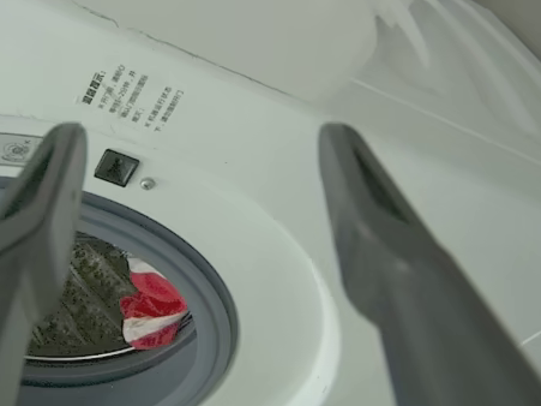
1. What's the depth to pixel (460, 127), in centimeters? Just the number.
42.2
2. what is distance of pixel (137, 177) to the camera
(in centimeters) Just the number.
36.9
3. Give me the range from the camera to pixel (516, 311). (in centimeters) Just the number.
47.3
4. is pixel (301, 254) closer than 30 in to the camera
yes
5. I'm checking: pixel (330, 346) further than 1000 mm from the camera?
no
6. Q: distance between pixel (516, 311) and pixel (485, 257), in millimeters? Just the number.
72
